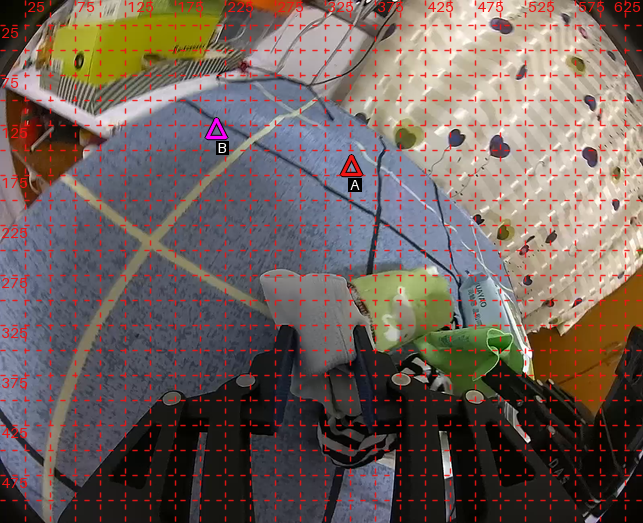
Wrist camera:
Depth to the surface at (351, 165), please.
310 mm.
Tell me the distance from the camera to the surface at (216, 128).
205 mm.
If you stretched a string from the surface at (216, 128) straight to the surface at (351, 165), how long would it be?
181 mm.
